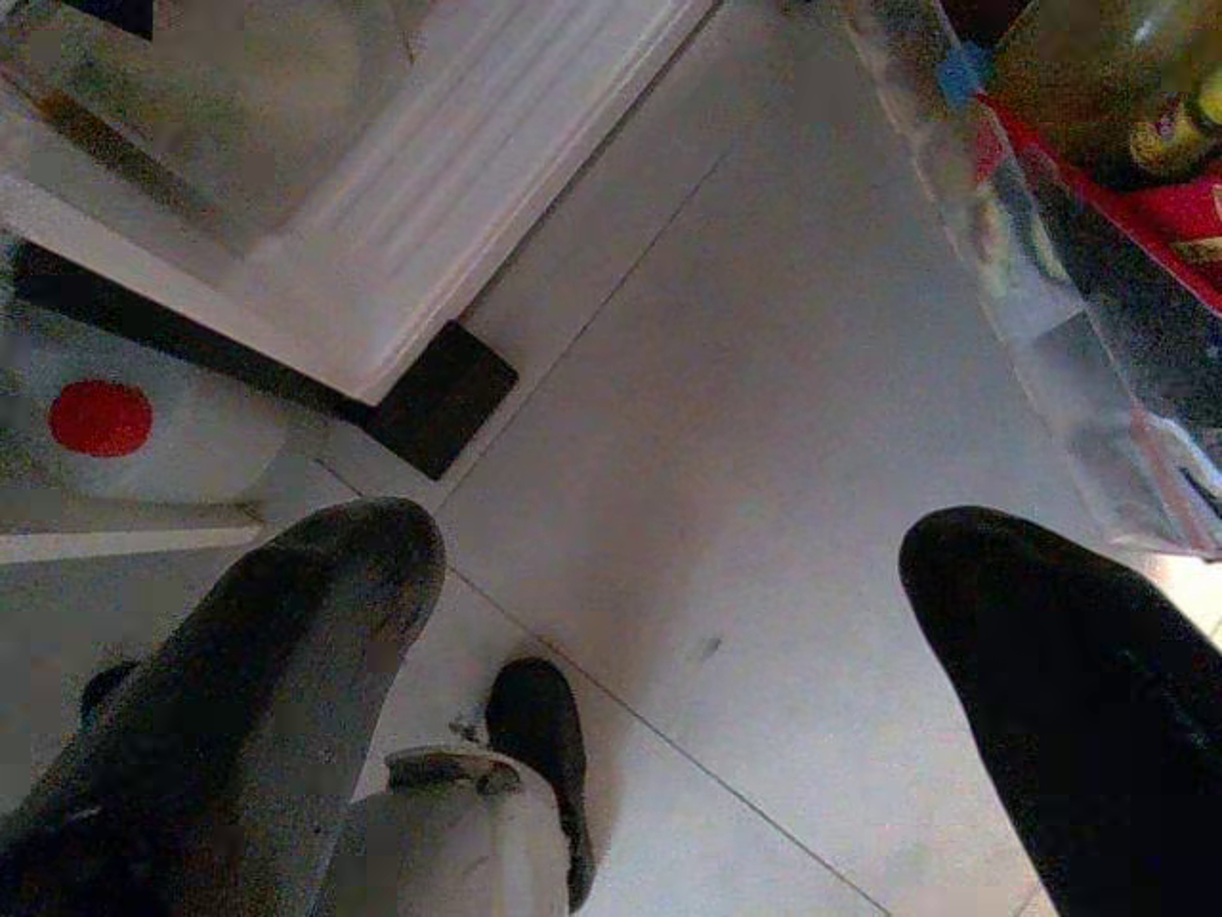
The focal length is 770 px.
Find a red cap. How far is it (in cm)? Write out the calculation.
Location: (100, 419)
Opposite edges: (93, 456), (107, 383)
Size in the image = √((107 − 93)² + (456 − 383)²) = 74 px
Real size ≈ 4.1 cm
Distance from the camera = focal length × real size / size in the image = 770 × 4.1 / 74 = 42.7 cm
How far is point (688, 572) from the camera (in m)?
0.677
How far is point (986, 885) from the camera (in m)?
0.676
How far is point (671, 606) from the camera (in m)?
0.674
